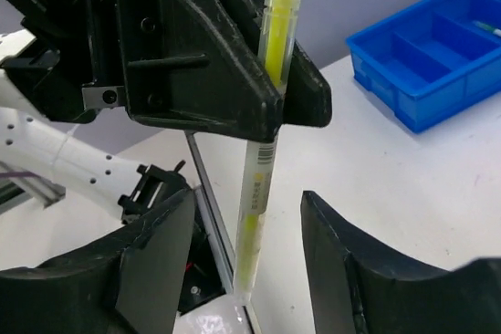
Aligning the TCP with the yellow pen requires a shift to the right.
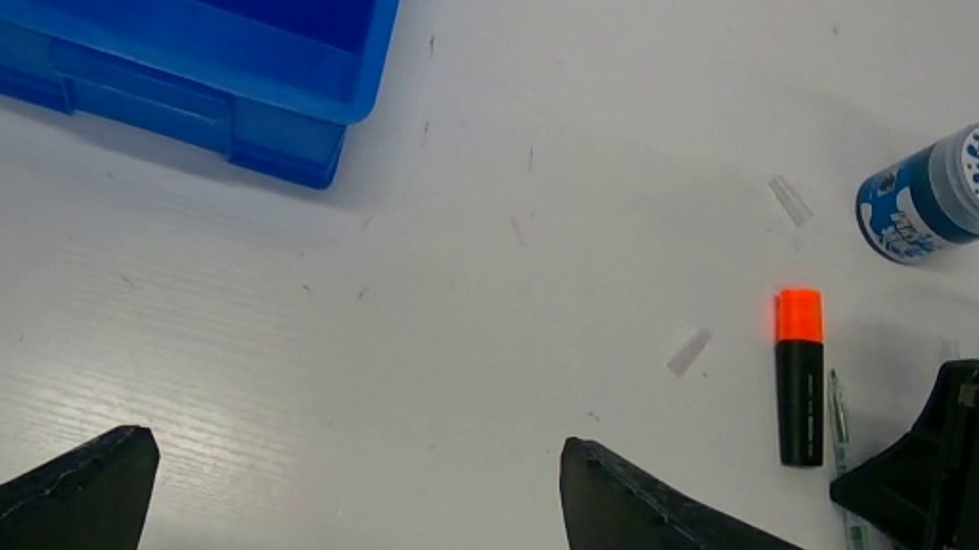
Aligning the TCP with the blue tray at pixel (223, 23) requires a shift to the left.
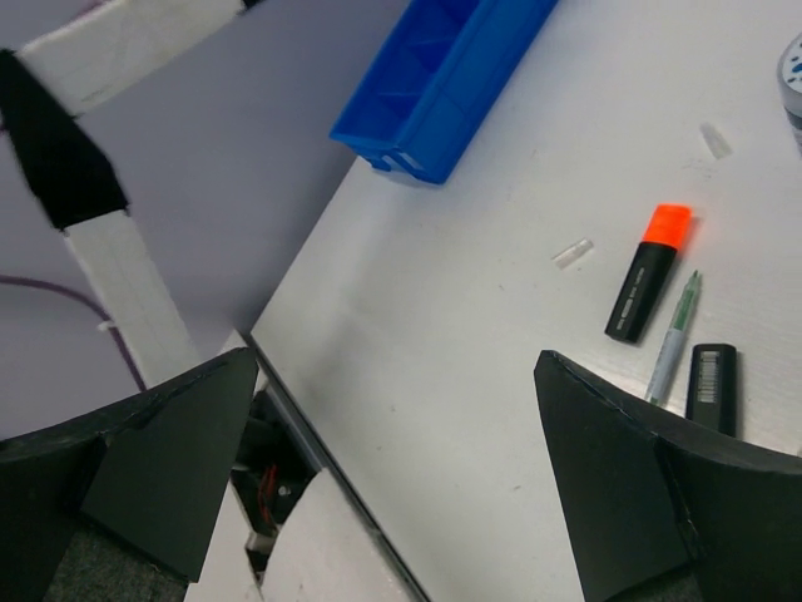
Aligning the TCP with the orange-capped marker at pixel (667, 231) requires a shift to the right.
